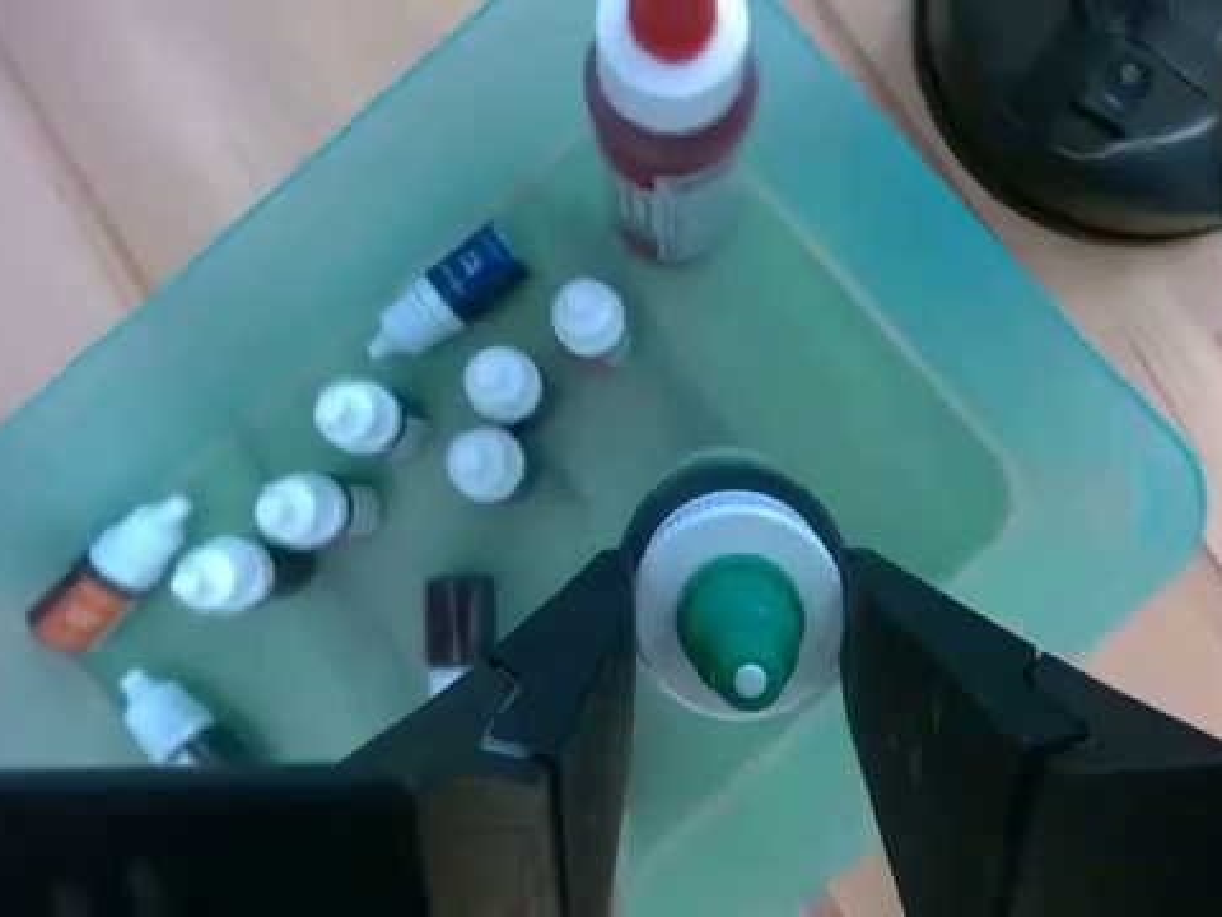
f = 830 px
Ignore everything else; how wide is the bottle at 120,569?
around 17 millimetres
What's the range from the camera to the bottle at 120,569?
around 218 millimetres
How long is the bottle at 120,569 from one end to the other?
around 49 millimetres
